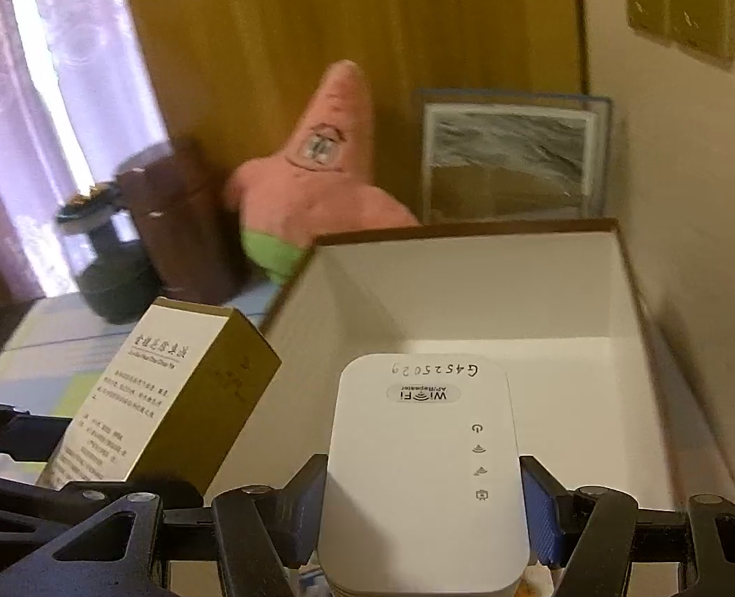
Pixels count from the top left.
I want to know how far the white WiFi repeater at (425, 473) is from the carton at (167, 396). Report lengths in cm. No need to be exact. 10 cm
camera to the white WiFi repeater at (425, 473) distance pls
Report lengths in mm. 127 mm
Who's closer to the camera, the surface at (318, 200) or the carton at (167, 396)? the carton at (167, 396)
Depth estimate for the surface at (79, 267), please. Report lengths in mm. 623 mm
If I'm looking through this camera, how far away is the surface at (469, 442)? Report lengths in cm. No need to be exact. 13 cm
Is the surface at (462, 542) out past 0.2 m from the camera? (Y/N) N
